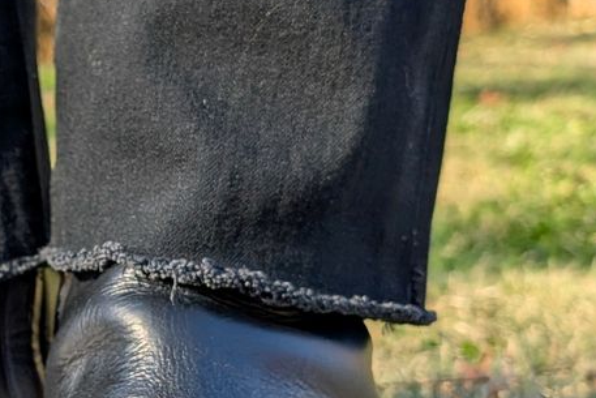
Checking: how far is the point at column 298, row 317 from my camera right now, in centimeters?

about 64.8 cm

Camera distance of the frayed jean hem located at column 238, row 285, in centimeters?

about 63.6 cm

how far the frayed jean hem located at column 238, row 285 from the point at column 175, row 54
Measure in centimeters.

about 6.1 cm

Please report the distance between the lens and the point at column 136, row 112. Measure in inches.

about 25.5 in

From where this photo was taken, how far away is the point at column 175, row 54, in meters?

about 0.644 m

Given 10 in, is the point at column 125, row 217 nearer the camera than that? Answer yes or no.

no

